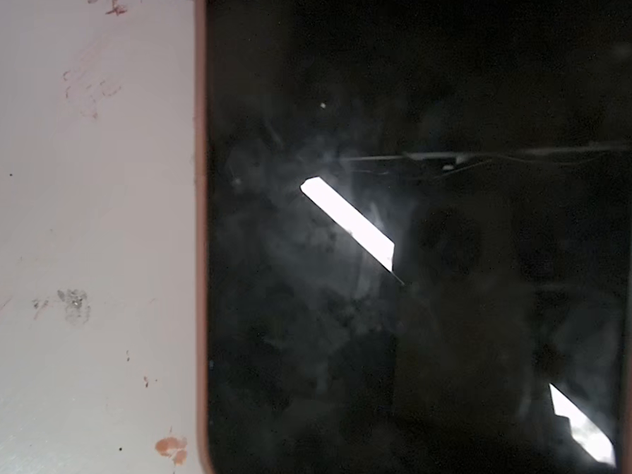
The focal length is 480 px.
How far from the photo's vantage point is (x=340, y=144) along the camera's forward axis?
0.079 m

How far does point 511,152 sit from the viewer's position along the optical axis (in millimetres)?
72

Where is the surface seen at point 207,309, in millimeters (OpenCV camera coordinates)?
(-20, 12, 84)

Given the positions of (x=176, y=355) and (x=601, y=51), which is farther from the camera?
(x=176, y=355)

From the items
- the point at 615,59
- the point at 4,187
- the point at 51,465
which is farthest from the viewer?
the point at 4,187

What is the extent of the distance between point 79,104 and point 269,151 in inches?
7.66

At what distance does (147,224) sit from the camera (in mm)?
219

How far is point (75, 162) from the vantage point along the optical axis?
0.740ft

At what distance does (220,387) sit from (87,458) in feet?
0.446

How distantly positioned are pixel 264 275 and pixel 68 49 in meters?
0.224

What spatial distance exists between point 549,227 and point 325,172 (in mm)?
34

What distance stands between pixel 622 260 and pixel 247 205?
57 mm

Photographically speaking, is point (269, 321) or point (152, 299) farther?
point (152, 299)

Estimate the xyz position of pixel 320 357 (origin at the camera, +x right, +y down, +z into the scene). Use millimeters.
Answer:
(1, 19, 78)

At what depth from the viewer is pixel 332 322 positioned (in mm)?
78

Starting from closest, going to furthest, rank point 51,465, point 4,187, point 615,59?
point 615,59
point 51,465
point 4,187

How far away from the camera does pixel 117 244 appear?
214 mm

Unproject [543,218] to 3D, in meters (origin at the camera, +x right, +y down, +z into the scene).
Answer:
(0.033, -0.002, 0.071)

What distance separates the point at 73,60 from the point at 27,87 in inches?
1.00

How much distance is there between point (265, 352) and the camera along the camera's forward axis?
8.1cm

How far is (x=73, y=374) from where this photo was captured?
0.629 feet

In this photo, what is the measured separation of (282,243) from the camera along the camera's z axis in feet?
0.265

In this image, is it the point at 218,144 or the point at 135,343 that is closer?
the point at 218,144
